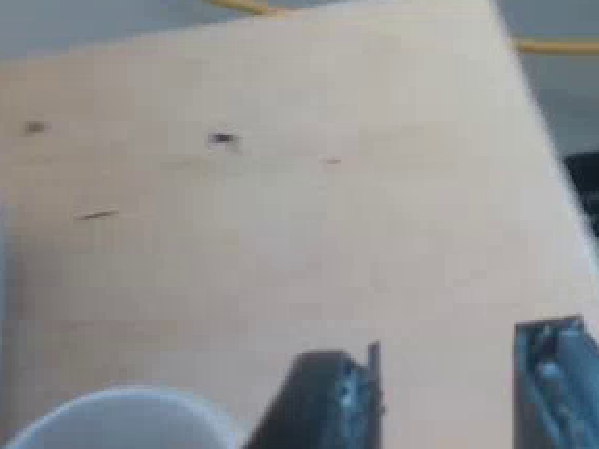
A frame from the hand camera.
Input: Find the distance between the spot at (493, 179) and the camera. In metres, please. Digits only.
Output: 0.590
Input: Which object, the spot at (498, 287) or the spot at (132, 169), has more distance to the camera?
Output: spot at (132, 169)
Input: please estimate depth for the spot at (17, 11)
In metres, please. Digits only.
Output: 1.234
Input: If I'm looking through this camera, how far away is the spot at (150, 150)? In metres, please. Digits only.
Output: 0.639
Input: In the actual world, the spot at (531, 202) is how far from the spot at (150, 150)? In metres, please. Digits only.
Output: 0.192
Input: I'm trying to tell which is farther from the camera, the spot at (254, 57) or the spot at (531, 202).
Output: spot at (254, 57)
